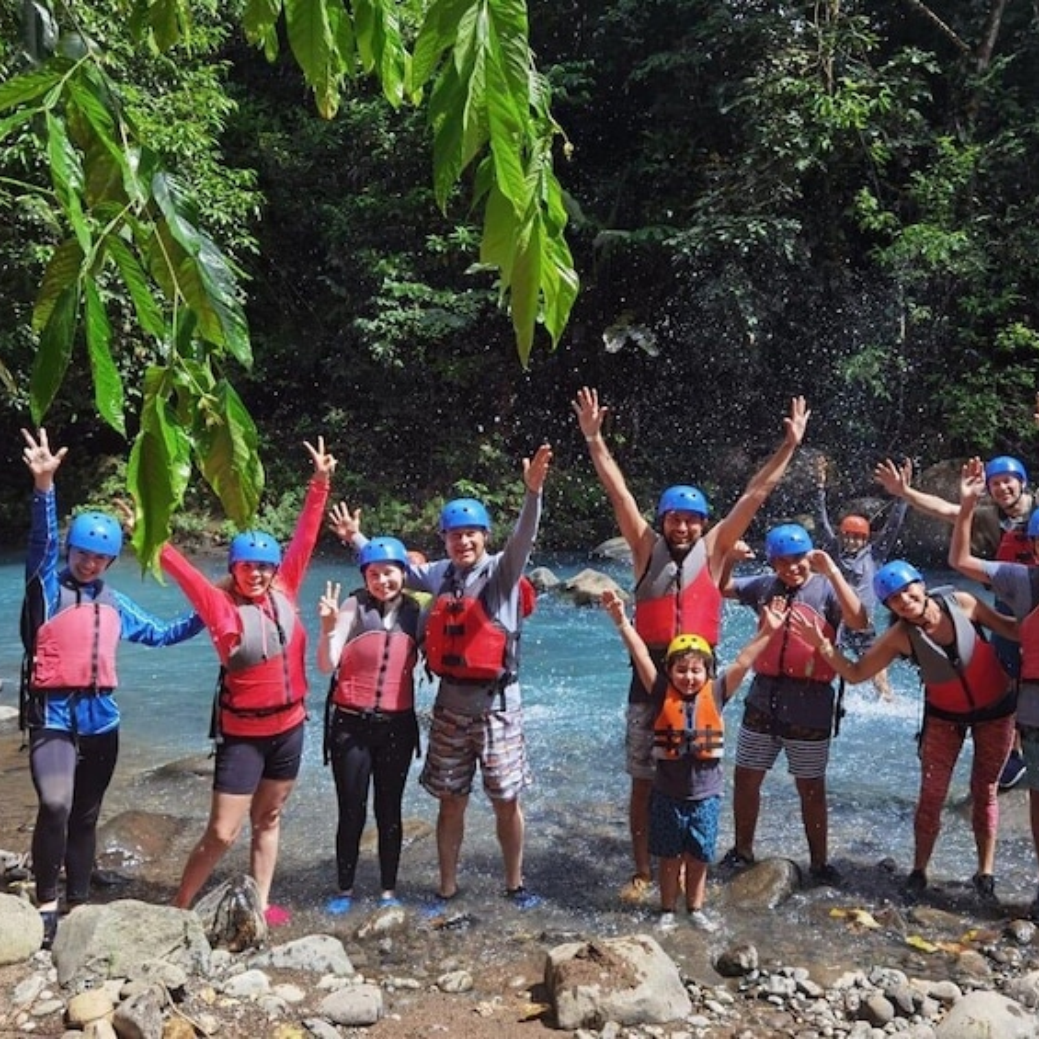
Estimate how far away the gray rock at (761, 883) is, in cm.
526.6
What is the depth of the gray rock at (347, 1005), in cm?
402.0
